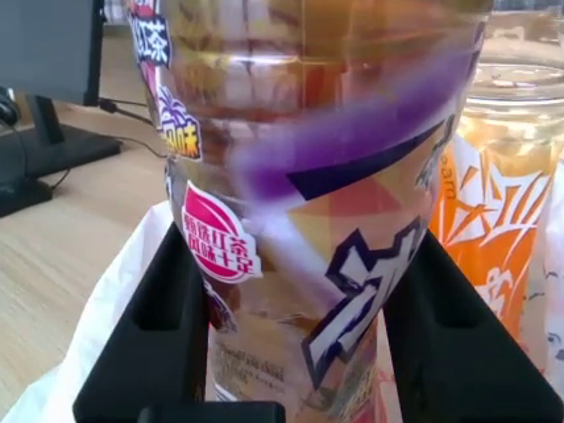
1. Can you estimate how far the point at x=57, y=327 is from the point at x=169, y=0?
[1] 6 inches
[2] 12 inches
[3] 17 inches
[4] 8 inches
[2]
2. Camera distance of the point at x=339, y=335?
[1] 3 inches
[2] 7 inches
[1]
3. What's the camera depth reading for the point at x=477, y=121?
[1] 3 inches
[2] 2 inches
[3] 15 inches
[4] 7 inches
[4]
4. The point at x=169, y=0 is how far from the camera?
2 inches
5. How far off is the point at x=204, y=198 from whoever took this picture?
3 inches
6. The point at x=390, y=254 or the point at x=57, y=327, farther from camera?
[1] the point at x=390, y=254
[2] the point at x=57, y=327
[2]
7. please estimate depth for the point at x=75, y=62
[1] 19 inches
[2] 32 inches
[1]
